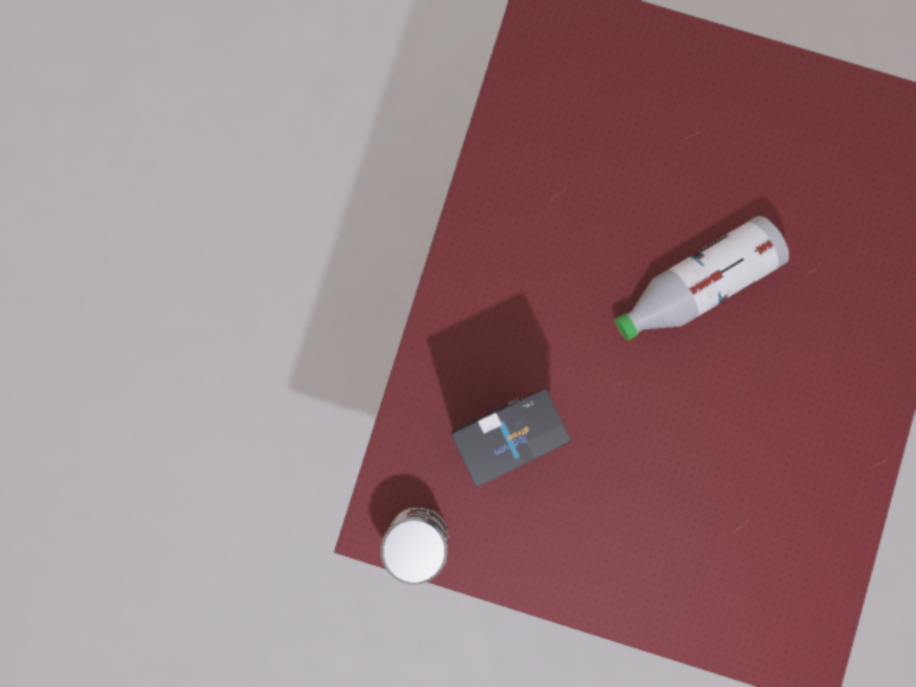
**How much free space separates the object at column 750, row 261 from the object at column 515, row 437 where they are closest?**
5.3in

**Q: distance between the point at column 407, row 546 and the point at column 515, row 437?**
7.7in

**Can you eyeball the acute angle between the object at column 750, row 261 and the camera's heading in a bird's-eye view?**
61 deg

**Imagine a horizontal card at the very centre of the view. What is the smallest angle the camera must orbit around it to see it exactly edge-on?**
85 deg

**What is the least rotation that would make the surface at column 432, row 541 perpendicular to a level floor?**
88 deg

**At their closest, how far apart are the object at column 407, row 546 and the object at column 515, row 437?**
2.6in

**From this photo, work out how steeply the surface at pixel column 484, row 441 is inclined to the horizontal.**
0 deg

